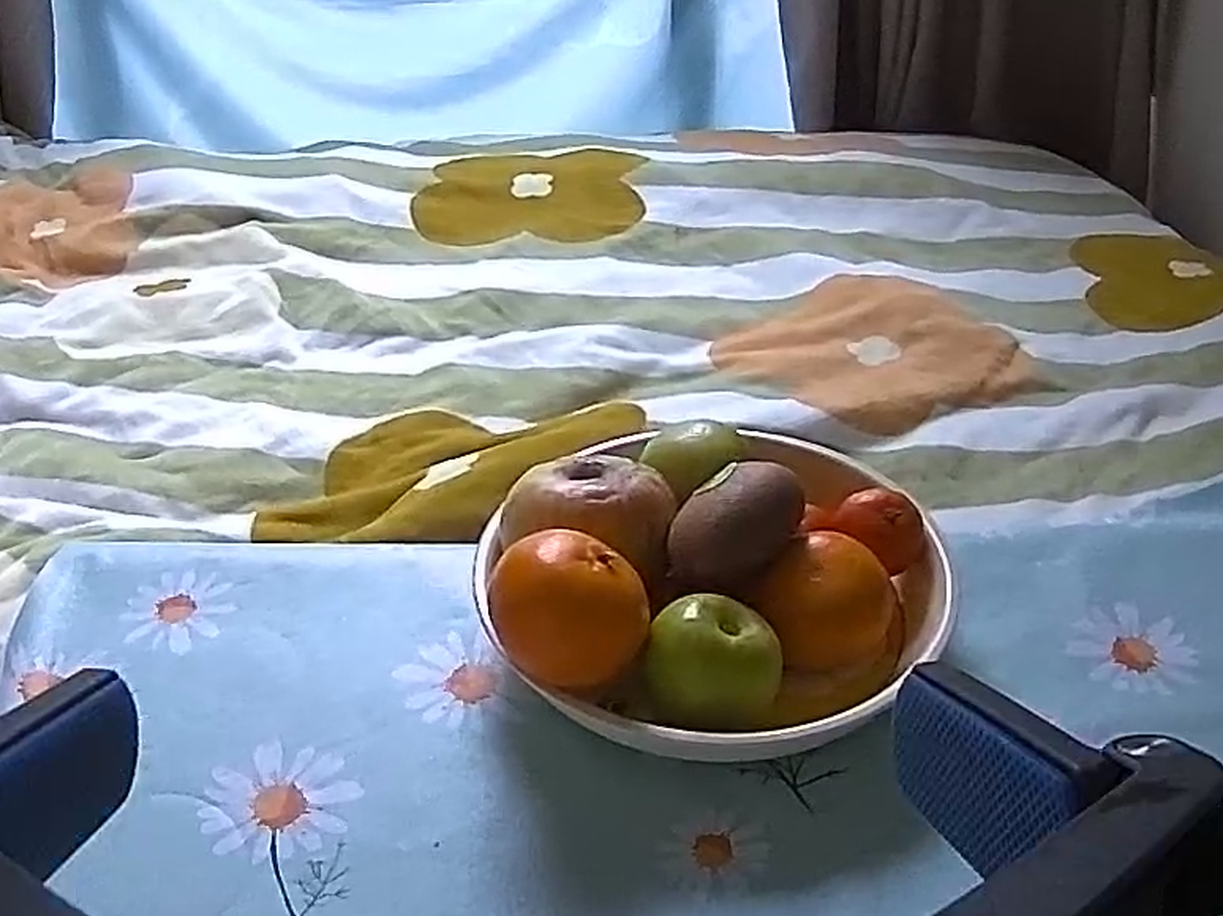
After a horizontal flip of this frame, like a selfie preview, where would the bowl at column 816, row 702 appear: right or left? -> Left.
In normalised coordinates running from -1 at the right edge to +1 at the left edge, is the bowl at column 816, row 702's horizontal coordinate negative or positive? -> Negative.
